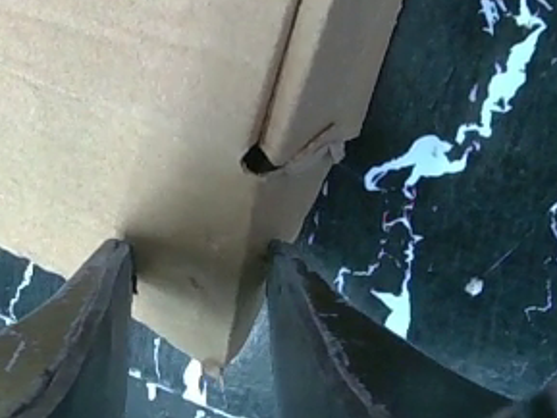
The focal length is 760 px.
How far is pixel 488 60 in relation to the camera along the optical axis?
0.162m

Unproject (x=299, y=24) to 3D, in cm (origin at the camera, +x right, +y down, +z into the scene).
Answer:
(0.3, -3.0, 12.2)

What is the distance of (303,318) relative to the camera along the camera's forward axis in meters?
0.107

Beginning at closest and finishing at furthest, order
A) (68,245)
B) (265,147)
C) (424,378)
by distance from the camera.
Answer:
(424,378)
(265,147)
(68,245)

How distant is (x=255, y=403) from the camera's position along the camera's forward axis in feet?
0.640

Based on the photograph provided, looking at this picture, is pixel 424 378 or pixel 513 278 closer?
pixel 424 378

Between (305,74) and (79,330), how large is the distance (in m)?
0.055

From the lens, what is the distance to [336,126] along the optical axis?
0.154 metres

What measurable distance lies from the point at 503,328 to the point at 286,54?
0.274 feet

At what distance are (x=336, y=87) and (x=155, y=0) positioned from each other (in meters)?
0.038

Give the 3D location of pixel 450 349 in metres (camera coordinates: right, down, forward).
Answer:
(0.038, 0.031, 0.175)

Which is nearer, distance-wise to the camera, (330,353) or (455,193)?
(330,353)

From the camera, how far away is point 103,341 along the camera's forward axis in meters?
0.099

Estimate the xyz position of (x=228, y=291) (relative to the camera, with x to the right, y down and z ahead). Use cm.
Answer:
(-1.0, 1.6, 14.5)

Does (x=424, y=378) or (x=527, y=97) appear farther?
(x=527, y=97)

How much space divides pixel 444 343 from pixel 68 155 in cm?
9.3

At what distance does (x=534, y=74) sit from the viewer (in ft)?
0.521

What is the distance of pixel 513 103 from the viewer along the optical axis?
0.161 meters

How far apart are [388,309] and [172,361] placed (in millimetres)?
61

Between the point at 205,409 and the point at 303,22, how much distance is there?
134 mm

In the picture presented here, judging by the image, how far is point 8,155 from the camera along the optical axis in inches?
6.02

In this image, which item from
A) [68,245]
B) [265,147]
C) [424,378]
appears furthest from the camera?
[68,245]

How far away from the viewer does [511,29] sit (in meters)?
0.159
